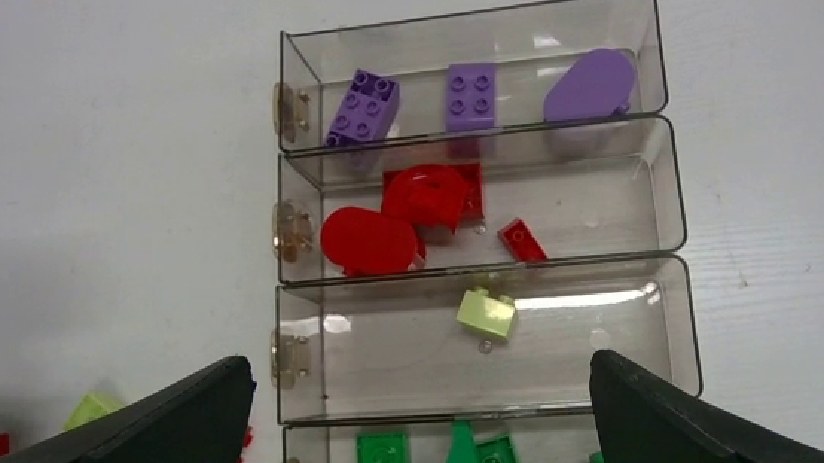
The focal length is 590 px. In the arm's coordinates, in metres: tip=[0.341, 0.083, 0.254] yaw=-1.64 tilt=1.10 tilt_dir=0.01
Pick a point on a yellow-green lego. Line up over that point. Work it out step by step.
Yellow-green lego: pixel (485, 314)
Where the gripper would land: (492, 399)
Gap right in the picture ≈ 0.001 m
Gap up in the picture ≈ 0.047 m
Picture right, in the arm's axes = (cos(yaw), sin(yaw)) = (cos(-1.64), sin(-1.64)) = (-0.069, -0.998)
Picture up, in the arm's axes = (-sin(yaw), cos(yaw)) = (0.998, -0.069)
Move = gap right * picture right + gap up * picture up = 0.001 * (-0.069, -0.998) + 0.047 * (0.998, -0.069) = (0.047, -0.004) m
New position = tip + move = (0.341, 0.083) + (0.047, -0.004) = (0.388, 0.079) m
Distance to move = sqrt(0.047^2 + (-0.004)^2) = 0.047 m
Lined up to begin with (within 0.02 m)? 0.047 >= 0.02, so no
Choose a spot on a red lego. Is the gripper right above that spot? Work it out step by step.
Red lego: pixel (515, 234)
Where the gripper would land: (492, 399)
Gap right in the picture ≈ 0.019 m
Gap up in the picture ≈ 0.099 m
Picture right, in the arm's axes = (cos(yaw), sin(yaw)) = (cos(-1.64), sin(-1.64)) = (-0.069, -0.998)
Picture up, in the arm's axes = (-sin(yaw), cos(yaw)) = (0.998, -0.069)
Move = gap right * picture right + gap up * picture up = 0.019 * (-0.069, -0.998) + 0.099 * (0.998, -0.069) = (0.097, -0.026) m
New position = tip + move = (0.341, 0.083) + (0.097, -0.026) = (0.438, 0.057) m
Distance to move = sqrt(0.097^2 + (-0.026)^2) = 0.100 m
Lined up (within 0.02 m)? 0.100 >= 0.02, so no
